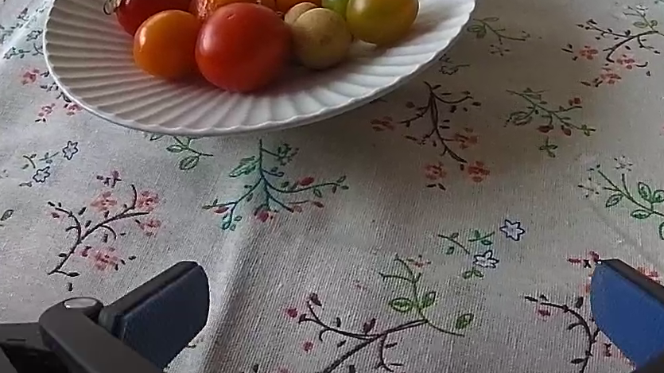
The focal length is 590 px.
<question>Before I do anything, I need to know how wide the red tomato at (242, 44) is. (Unit: centimeters) Roughly is fine. Digits only.</question>
<answer>4</answer>
<question>Camera distance of the red tomato at (242, 44) (centimeters)? Roughly is fine. Digits only.</question>
<answer>22</answer>
